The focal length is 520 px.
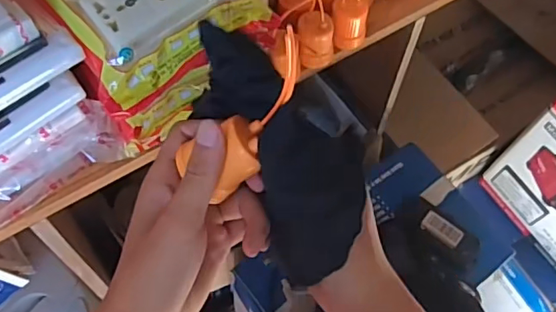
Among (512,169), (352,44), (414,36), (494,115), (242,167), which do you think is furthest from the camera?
(494,115)

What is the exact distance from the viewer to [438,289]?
1.993ft

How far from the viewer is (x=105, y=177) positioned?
50.2 cm

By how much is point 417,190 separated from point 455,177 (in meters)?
0.188

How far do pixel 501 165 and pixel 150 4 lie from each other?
654 mm

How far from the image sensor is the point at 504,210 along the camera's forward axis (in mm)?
878

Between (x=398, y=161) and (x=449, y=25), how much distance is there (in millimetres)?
412

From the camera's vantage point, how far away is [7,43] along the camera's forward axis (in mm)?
355

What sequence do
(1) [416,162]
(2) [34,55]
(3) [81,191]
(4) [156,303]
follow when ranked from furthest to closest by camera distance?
(1) [416,162]
(3) [81,191]
(2) [34,55]
(4) [156,303]

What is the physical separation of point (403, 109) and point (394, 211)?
0.709 feet

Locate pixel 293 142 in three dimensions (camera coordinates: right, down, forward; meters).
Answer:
(0.009, -0.008, 0.311)

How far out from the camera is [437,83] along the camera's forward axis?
838 mm

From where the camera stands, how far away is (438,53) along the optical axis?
100.6 centimetres

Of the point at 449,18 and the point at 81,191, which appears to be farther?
the point at 449,18

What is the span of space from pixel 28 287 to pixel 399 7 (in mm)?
576

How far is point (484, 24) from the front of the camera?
1.060m

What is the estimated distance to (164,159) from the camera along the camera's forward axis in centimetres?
33.6

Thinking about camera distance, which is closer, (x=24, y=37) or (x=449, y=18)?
(x=24, y=37)

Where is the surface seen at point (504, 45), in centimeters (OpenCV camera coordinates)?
(44.9, -22.1, 104.0)

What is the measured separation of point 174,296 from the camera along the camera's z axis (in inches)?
12.01

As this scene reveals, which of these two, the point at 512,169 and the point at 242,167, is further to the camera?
the point at 512,169

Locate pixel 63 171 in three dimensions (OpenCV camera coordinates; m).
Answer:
(-0.200, 0.015, 0.488)

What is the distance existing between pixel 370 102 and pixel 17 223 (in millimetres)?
530
